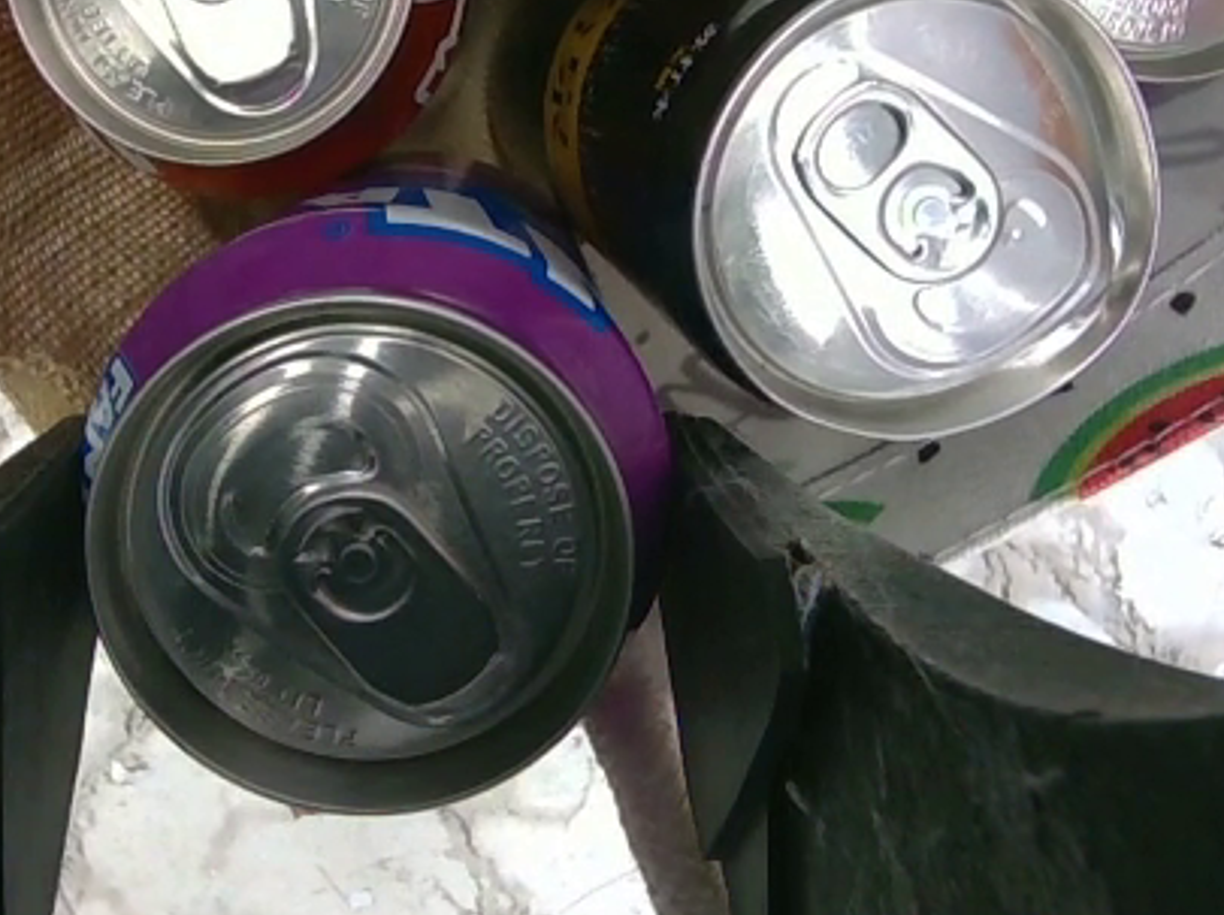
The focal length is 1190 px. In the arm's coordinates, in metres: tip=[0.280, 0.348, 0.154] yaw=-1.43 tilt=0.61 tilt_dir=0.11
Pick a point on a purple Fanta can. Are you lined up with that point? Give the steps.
Purple Fanta can: at (361, 542)
Spot straight below the gripper: (386, 435)
Offset right in the picture ≈ -0.002 m
Offset up in the picture ≈ 0.004 m
Picture right, in the arm's axes = (cos(yaw), sin(yaw)) = (cos(-1.43), sin(-1.43)) = (0.140, -0.990)
Picture up, in the arm's axes = (-sin(yaw), cos(yaw)) = (0.990, 0.140)
Move = offset right × picture right + offset up × picture up = -0.002 × (0.140, -0.990) + 0.004 × (0.990, 0.140) = (0.004, 0.003) m
Goal = tip + move = (0.280, 0.348) + (0.004, 0.003) = (0.284, 0.351) m
Distance to move = √(0.004² + 0.003²) = 0.005 m
Lined up (within 0.02 m)? 0.005 < 0.02, so yes
